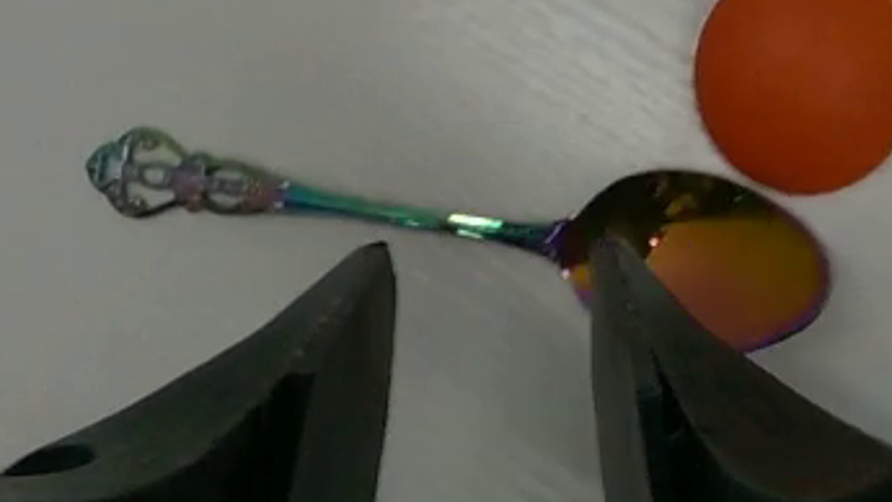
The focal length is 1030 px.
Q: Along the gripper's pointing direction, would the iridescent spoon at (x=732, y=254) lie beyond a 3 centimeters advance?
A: No
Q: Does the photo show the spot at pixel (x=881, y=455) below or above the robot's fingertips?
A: Below
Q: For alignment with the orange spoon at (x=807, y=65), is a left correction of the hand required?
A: No
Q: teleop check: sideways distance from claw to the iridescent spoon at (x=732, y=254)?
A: Right: 4.1 centimeters
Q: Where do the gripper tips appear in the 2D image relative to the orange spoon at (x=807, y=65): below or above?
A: Below
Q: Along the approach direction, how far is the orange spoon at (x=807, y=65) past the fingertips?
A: 4.5 centimeters
